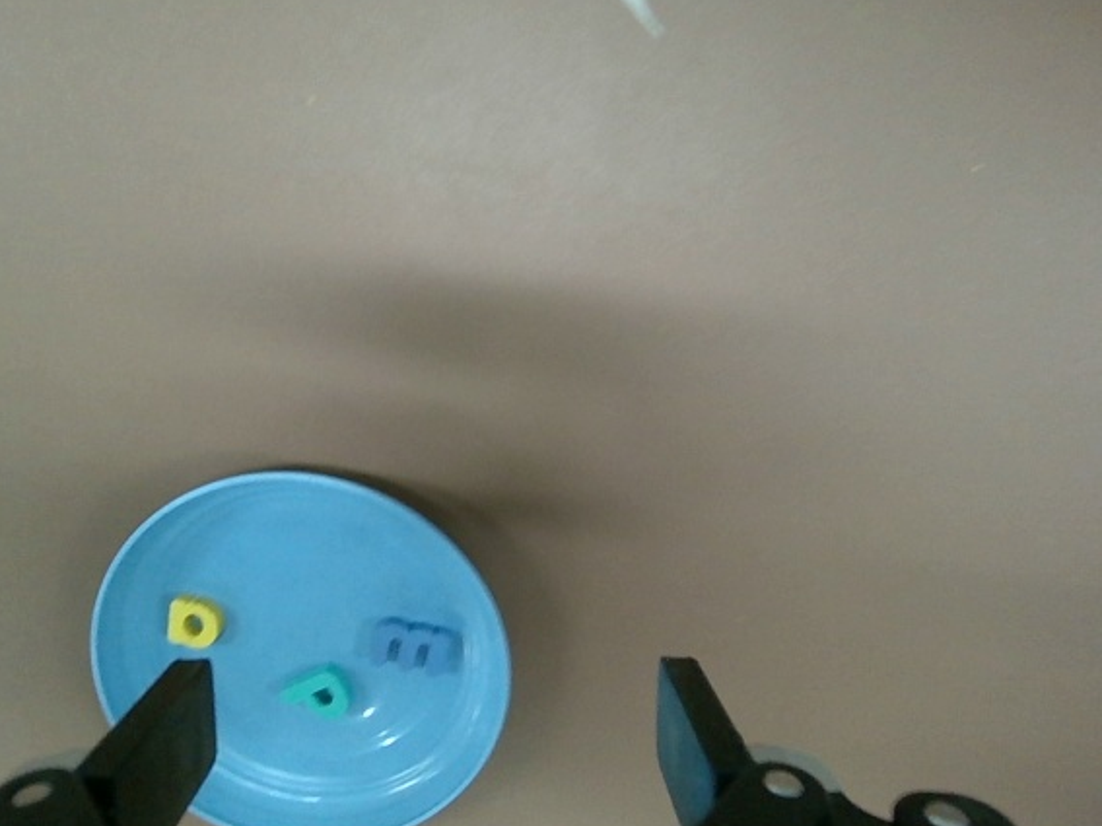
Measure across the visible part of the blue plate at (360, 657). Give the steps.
Physical size ≈ 19.7 cm
Opposite edges: (164, 507), (443, 805)
Size in pixels = √((443 - 164)² + (805 - 507)²) = 408 px
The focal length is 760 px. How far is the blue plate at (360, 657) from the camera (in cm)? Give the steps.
Depth = focal length · physical size / size in pixels = 760 · 19.7 / 408 = 36.7 cm
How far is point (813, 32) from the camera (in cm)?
30.2
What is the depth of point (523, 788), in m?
0.390
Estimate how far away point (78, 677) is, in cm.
38.5
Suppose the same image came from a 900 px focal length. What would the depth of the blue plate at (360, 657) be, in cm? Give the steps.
Depth = focal length · physical size / size in pixels = 900 · 19.7 / 408 = 43.5 cm
